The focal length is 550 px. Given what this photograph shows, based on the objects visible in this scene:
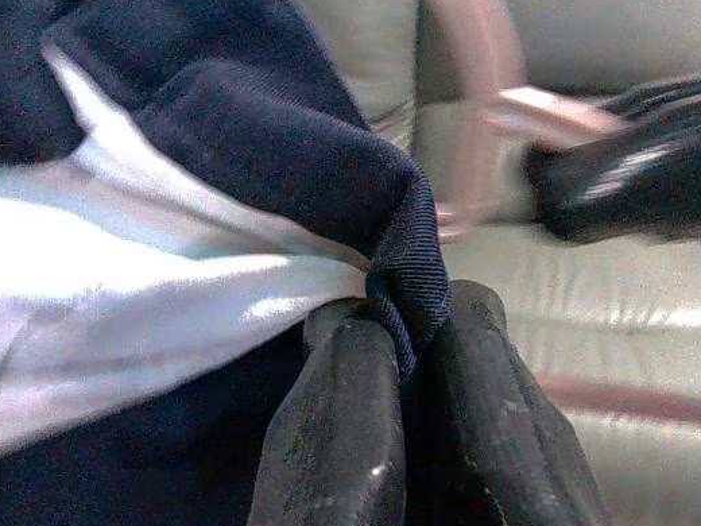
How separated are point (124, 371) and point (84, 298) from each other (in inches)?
0.52

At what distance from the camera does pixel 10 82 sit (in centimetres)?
8.4

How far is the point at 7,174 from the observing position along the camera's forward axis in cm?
8.7

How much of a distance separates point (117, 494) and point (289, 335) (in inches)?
1.62

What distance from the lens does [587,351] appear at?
617 millimetres

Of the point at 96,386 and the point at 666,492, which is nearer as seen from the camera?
the point at 96,386

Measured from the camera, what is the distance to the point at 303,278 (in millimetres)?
81

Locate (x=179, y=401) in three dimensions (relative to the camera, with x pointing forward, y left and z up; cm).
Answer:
(9.0, 2.8, -2.3)

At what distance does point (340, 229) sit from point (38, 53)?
0.05m

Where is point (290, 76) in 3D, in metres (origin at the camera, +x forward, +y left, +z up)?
(0.089, 0.010, 0.030)

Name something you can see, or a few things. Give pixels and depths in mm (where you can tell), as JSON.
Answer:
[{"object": "navy garment", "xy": [198, 128], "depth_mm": 83}, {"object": "pink hanger", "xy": [473, 61]}]

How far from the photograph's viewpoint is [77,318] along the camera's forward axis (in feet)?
0.27

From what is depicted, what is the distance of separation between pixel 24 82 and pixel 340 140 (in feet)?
0.16

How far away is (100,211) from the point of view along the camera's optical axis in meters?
0.09

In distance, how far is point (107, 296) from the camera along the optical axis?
0.08 meters

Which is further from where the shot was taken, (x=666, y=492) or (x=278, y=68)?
(x=666, y=492)

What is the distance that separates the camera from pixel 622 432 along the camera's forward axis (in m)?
0.53

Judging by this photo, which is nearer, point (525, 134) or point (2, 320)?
point (2, 320)
